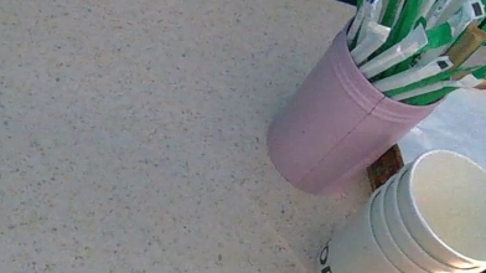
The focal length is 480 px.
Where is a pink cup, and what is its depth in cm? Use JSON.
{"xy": [337, 125], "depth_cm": 41.6}
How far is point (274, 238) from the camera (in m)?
0.459
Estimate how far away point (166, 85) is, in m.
0.513
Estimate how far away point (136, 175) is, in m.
0.448
